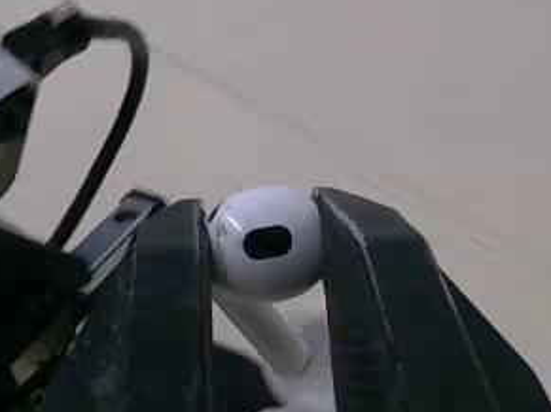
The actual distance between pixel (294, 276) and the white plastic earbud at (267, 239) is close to 0.006 m.
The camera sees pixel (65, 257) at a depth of 0.170 m.
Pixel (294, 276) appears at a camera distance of 0.099 m.
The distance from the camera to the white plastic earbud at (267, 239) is 0.099 m.
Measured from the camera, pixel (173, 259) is 0.081 m away.
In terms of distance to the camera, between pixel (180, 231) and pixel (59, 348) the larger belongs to pixel (59, 348).
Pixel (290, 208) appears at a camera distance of 0.100 m.
